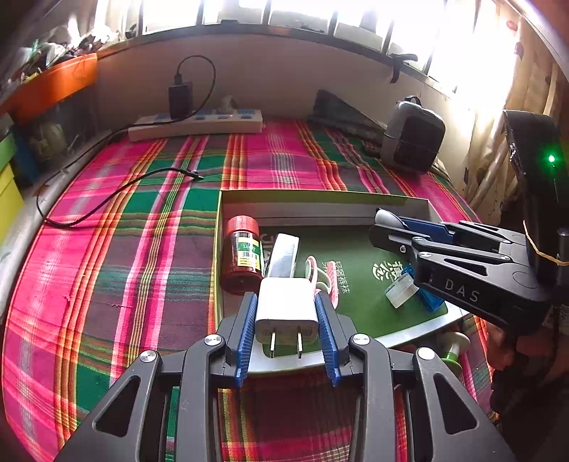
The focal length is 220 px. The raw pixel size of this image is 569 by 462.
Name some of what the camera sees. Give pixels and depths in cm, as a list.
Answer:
- white plug charger (286, 311): 10.3 cm
- white power strip (196, 124): 32.0 cm
- open shallow box (320, 204): 21.2 cm
- silver-white bar (285, 254): 17.6 cm
- red-capped jar (242, 256): 14.3 cm
- green spool (453, 350): 12.2 cm

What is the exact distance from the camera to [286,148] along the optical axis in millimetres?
334

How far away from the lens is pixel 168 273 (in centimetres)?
16.0

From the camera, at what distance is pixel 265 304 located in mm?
108

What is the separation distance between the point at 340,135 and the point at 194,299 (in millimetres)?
423

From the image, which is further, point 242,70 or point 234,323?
point 242,70

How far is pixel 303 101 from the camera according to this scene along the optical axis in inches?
16.36

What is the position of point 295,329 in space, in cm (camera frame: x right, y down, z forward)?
(0.5, 4.3, 10.2)

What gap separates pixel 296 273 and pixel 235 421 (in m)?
0.122

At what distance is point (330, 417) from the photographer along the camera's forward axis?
0.109m

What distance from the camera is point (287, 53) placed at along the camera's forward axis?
32.9 cm

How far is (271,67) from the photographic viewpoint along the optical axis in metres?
0.350

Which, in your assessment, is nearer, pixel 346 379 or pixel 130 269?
pixel 346 379

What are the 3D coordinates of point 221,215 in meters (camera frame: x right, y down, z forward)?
(-0.053, -0.022, 0.177)

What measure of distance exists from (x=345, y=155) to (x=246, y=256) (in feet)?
0.969

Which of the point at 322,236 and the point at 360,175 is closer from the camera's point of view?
the point at 322,236

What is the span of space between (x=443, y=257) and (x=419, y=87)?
56.7cm

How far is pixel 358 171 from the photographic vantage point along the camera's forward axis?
12.20 inches
